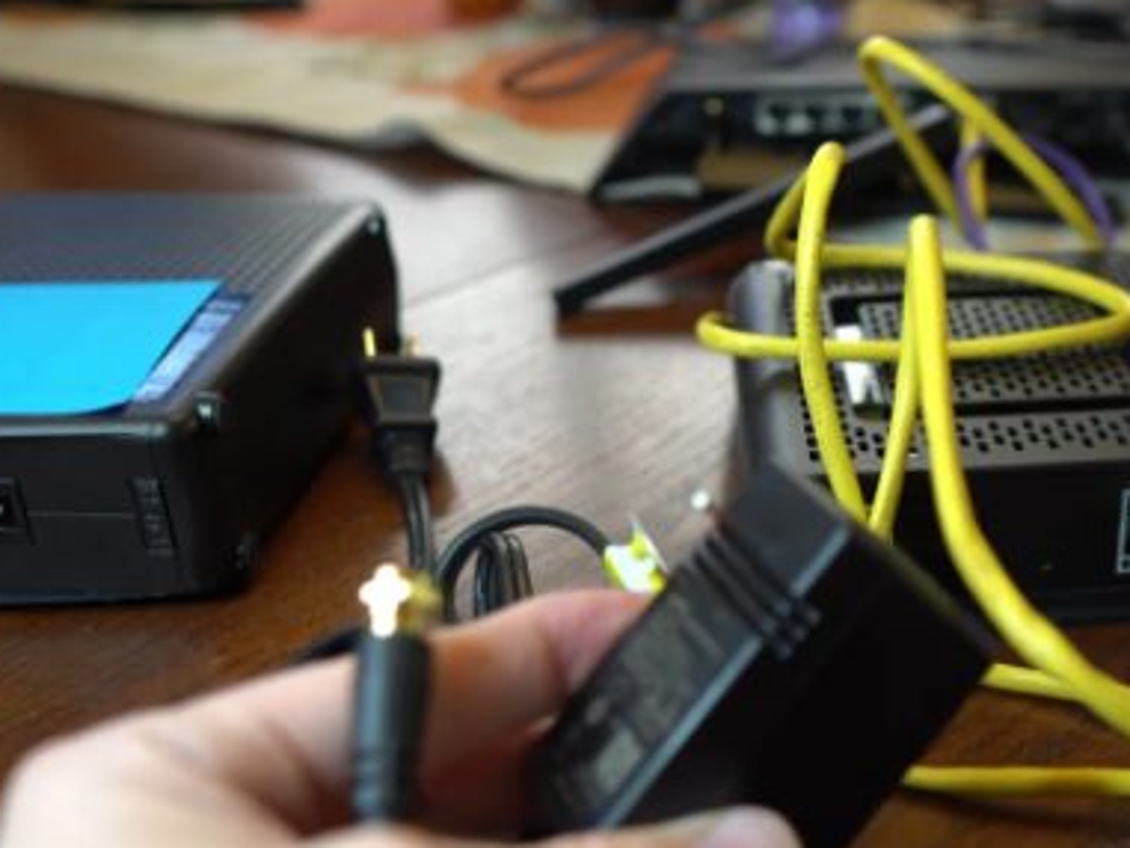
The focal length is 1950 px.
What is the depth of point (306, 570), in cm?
51.1
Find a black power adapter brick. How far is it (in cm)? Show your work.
Location: (763, 683)
Endpoints: (532, 802), (941, 594)
Size in the image = √((941 - 532)² + (802 - 594)²) = 459 px
True size ≈ 8.5 cm
Distance from the camera = focal length · true size / size in the image = 1950 · 8.5 / 459 = 36.1 cm
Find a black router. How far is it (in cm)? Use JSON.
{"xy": [1033, 437], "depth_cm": 47.3}
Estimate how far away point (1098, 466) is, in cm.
46.2
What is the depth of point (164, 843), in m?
0.310
